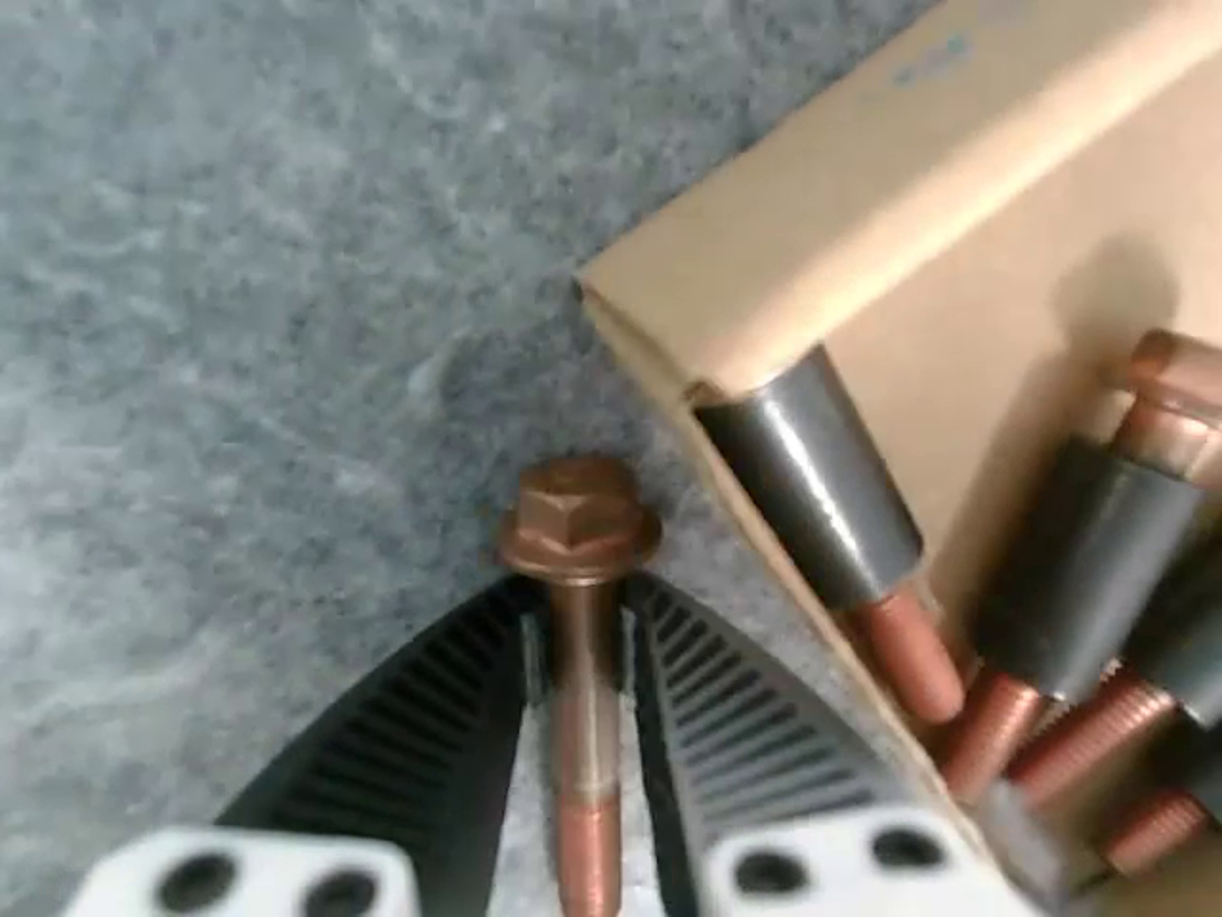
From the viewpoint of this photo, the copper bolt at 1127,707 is 13.4 cm away.
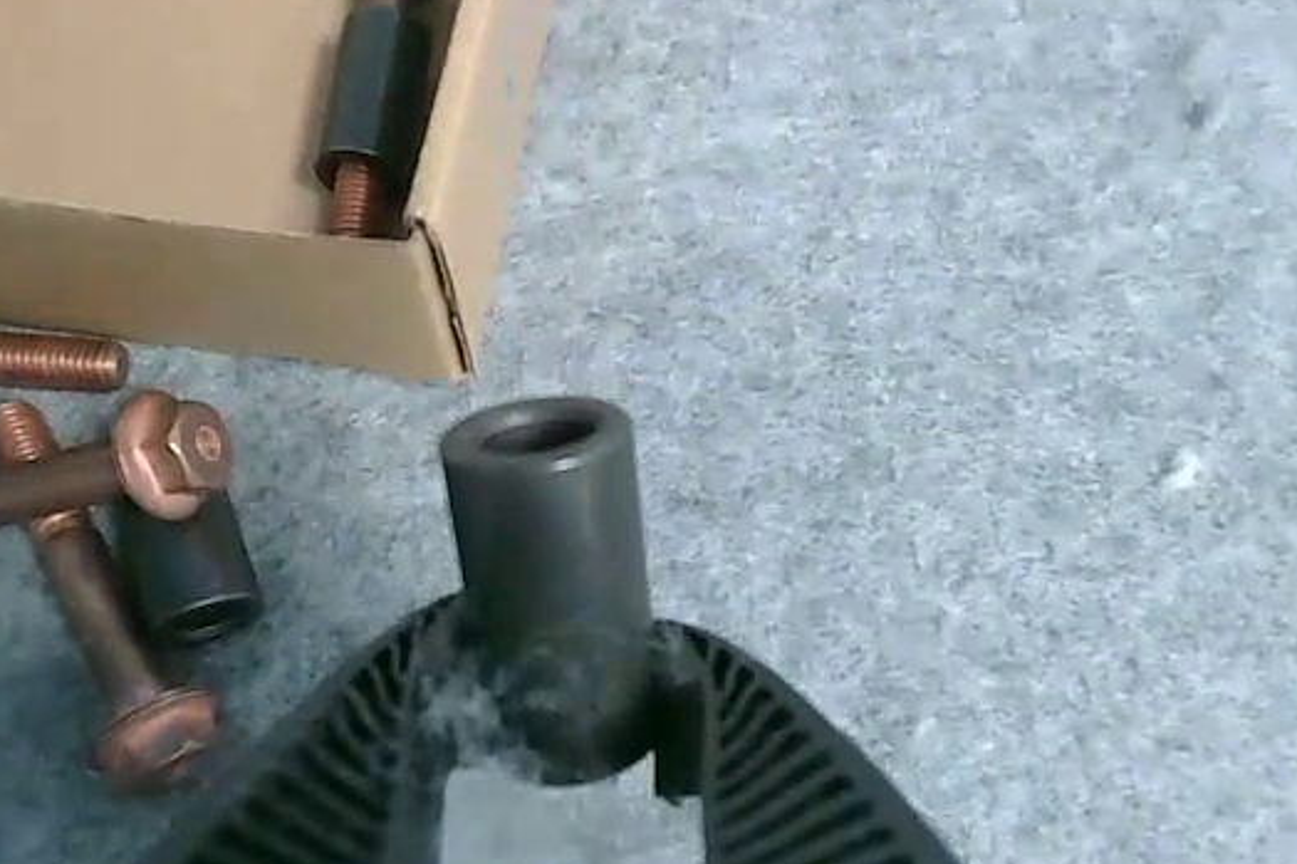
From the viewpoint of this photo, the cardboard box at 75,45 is 23.2 cm away.
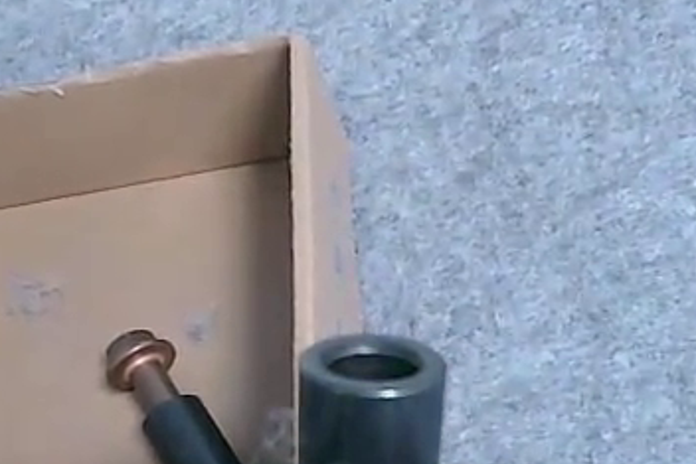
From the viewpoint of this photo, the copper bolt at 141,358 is 25.7 cm away.
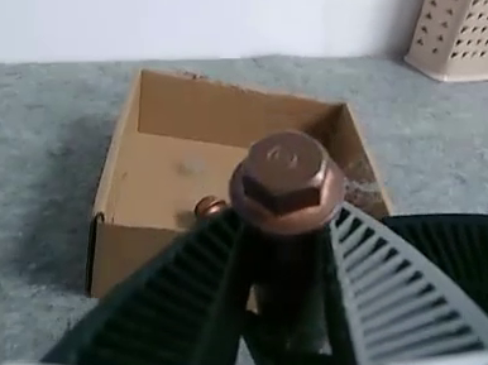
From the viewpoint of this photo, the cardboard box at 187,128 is 40.1 cm away.
